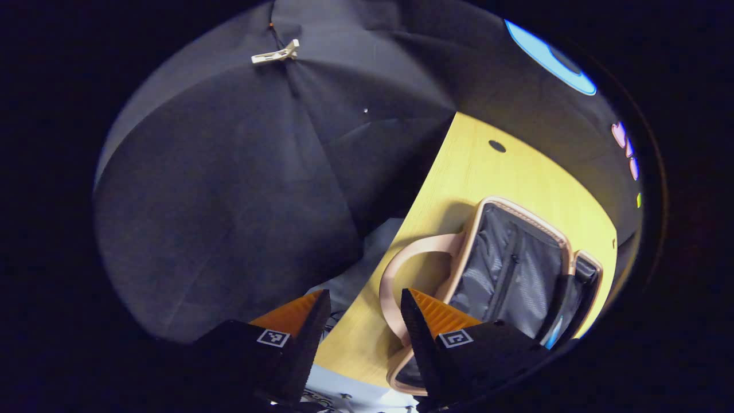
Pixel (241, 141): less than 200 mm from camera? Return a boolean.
false
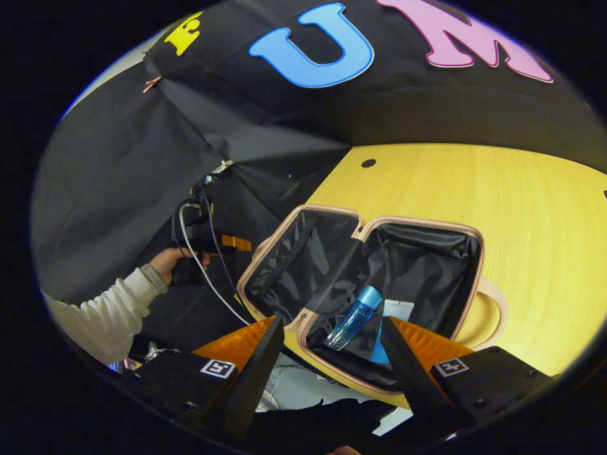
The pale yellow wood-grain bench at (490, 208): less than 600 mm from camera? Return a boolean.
true
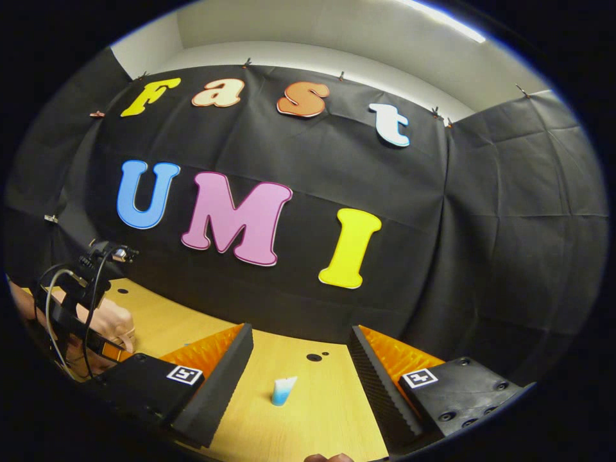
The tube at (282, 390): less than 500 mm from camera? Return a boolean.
true
